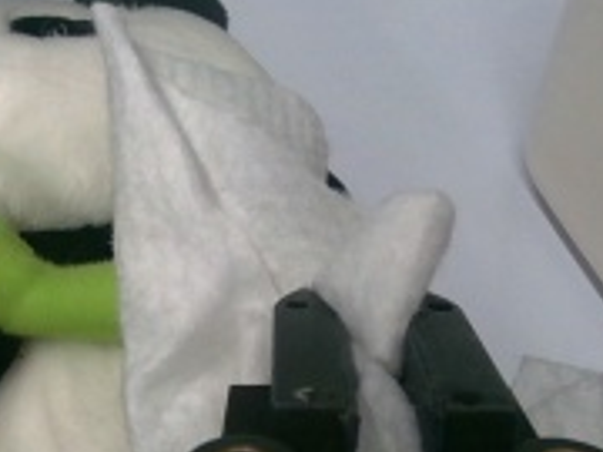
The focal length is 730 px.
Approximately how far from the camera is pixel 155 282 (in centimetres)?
11.0

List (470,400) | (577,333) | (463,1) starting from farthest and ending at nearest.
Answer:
(463,1), (577,333), (470,400)

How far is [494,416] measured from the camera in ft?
0.248

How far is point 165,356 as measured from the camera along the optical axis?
100mm

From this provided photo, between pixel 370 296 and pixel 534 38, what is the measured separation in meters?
0.276

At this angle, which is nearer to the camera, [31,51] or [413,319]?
[413,319]

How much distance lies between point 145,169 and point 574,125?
17.6 cm

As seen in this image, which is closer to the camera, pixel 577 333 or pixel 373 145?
pixel 577 333

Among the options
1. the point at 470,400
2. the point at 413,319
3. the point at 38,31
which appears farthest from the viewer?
the point at 38,31

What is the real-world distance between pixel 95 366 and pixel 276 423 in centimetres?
7.4

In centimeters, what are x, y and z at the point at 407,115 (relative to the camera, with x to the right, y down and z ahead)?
(4.5, -4.7, 31.8)

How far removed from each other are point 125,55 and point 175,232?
45mm

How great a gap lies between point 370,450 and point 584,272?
0.215 metres

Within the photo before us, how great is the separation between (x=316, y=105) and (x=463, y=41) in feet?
0.259

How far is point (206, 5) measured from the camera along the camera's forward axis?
23.5cm

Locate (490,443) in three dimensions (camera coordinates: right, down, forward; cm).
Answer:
(2.0, 2.3, 7.5)

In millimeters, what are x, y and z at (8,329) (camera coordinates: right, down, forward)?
(-56, 20, 138)

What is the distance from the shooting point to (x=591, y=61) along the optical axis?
0.234m

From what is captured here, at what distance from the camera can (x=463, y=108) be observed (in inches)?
12.60

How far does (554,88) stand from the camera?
0.257m

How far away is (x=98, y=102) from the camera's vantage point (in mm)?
170

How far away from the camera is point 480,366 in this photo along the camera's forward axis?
0.281 feet
